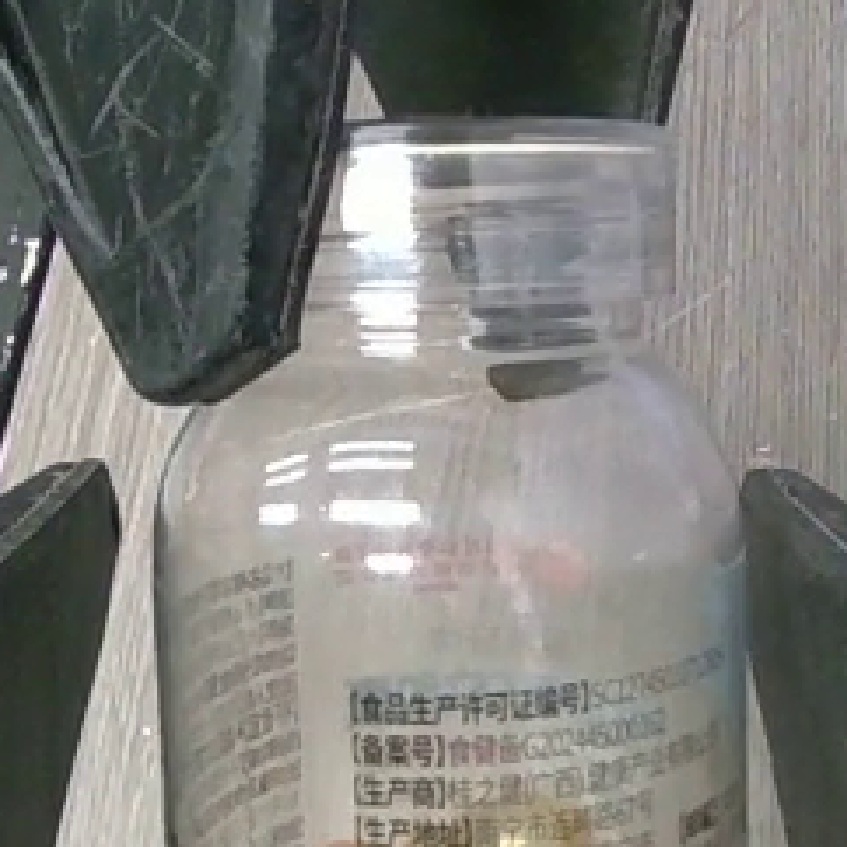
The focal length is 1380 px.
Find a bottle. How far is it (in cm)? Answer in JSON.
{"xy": [453, 561], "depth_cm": 9.5}
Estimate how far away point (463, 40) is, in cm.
14.0
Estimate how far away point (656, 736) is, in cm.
9.9
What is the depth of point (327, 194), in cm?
9.9
